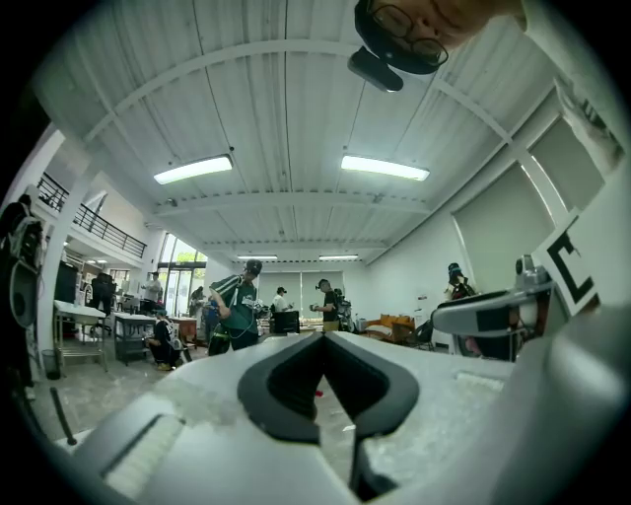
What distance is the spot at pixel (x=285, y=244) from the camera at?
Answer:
12.8 ft
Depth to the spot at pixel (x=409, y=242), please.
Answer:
10.8 ft
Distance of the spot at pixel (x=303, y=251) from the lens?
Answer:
14.7 ft
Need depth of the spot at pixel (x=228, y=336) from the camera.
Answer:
4.3 ft
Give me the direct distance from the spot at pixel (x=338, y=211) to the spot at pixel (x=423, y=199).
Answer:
5.5 ft
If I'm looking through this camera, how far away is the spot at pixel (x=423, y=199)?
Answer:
7.9 ft
